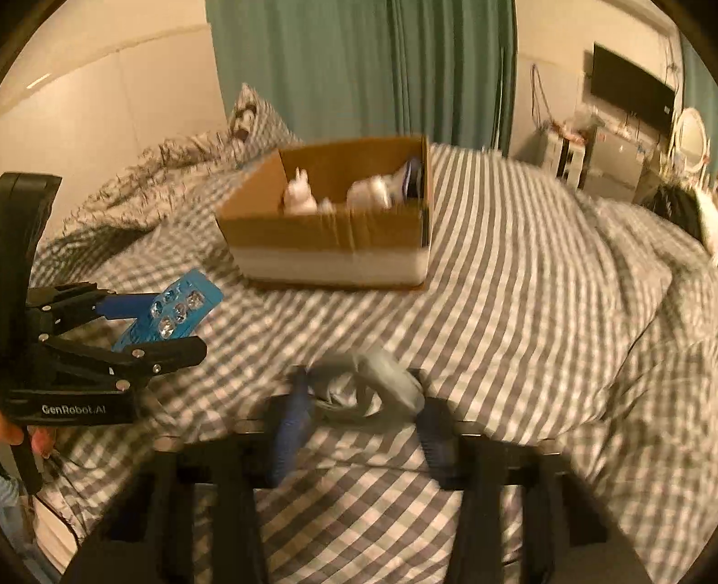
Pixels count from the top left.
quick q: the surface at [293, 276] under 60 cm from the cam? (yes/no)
yes

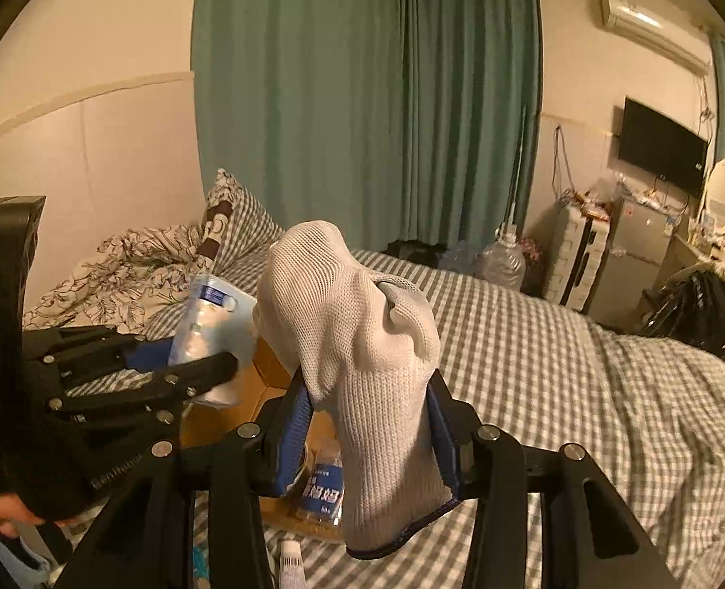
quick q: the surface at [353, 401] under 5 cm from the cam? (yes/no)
no

